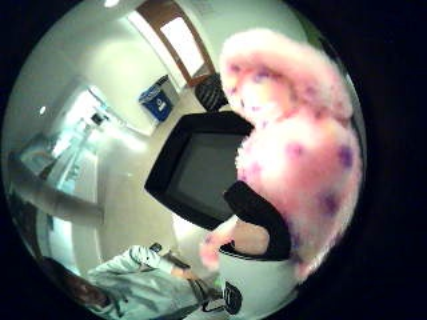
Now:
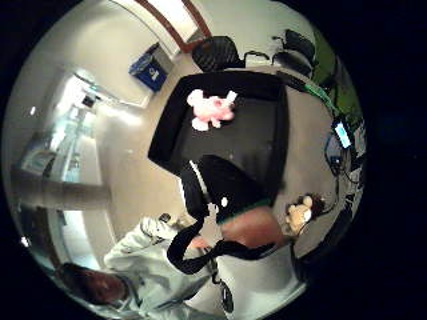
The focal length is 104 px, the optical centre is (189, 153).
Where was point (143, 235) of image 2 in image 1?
[131, 260]
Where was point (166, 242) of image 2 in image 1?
[156, 271]
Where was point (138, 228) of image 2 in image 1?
[127, 254]
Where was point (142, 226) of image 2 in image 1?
[131, 252]
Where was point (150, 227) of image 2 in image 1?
[139, 254]
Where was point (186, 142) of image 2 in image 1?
[184, 174]
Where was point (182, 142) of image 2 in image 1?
[180, 173]
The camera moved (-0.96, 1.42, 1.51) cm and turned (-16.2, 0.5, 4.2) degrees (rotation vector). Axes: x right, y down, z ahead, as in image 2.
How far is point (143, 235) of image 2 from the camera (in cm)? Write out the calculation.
Same point in image 1: (131, 260)
Lens distortion: too large to triangulate
Depth by eye ≈ 44.0 cm
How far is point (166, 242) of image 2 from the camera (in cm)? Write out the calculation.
Same point in image 1: (156, 271)
Lens distortion: too large to triangulate
Depth by eye ≈ 47.6 cm
